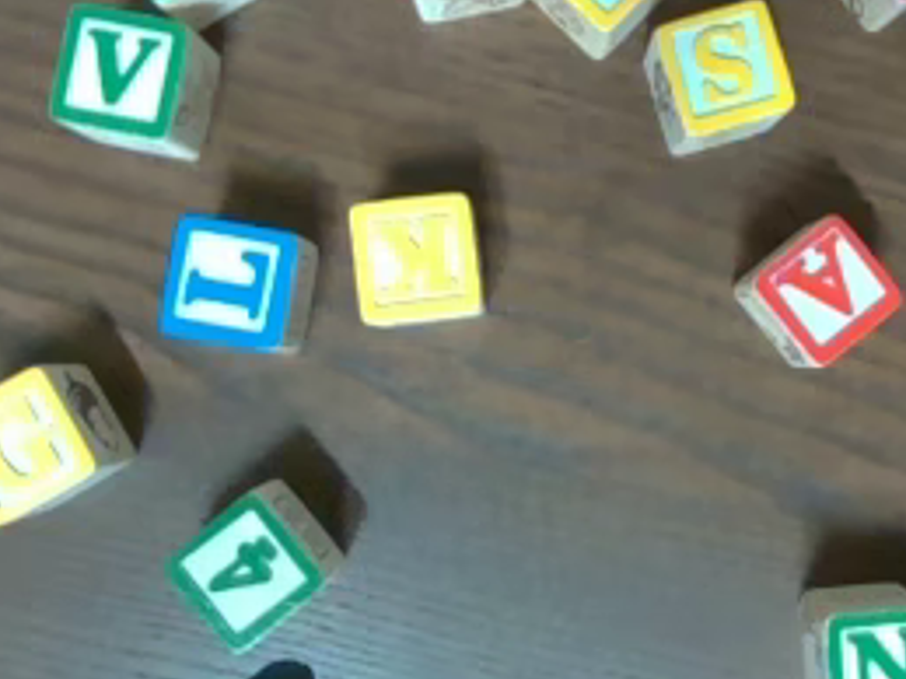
- Determine whether the blue-framed cube at (246, 267) is narrower than 2 cm. True or false?
- False
- Work out how far the blue-framed cube at (246, 267) is from the camera's viewpoint.
- 28.2 cm
